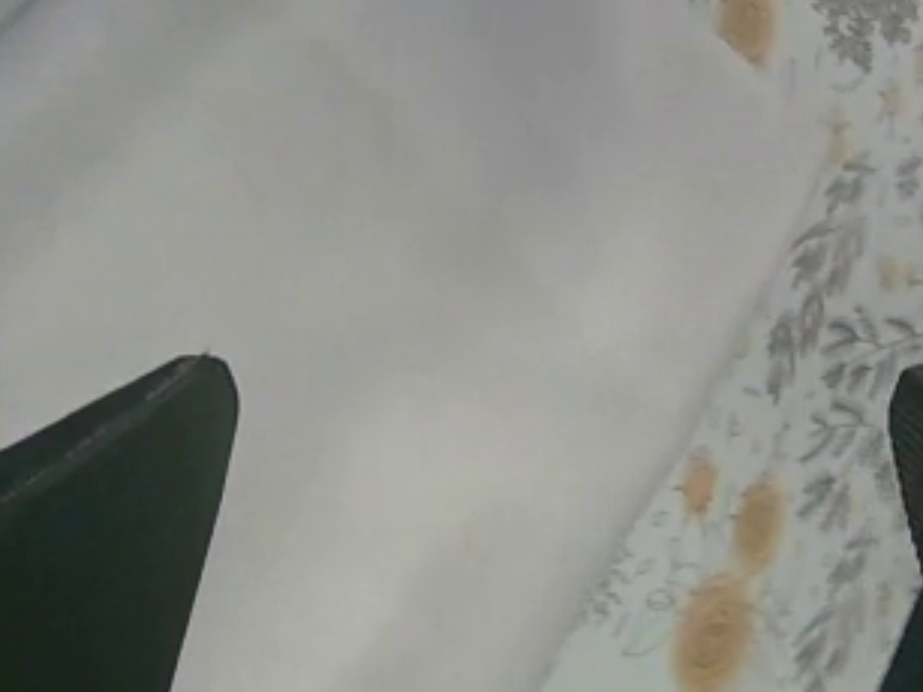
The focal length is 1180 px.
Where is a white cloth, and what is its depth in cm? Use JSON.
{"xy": [377, 124], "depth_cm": 27.5}
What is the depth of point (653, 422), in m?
0.314
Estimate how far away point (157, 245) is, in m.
0.249
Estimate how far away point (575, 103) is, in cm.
31.3
